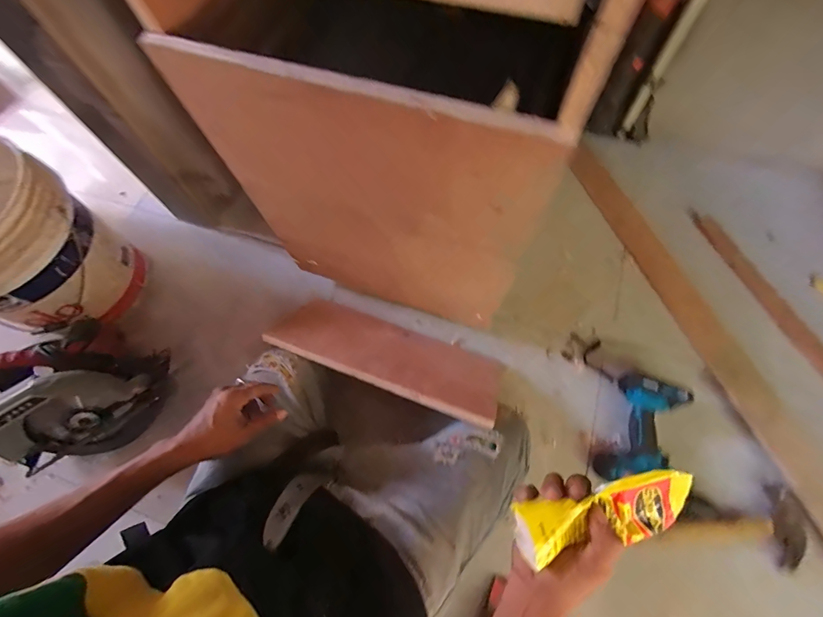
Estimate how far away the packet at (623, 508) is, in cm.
33.2
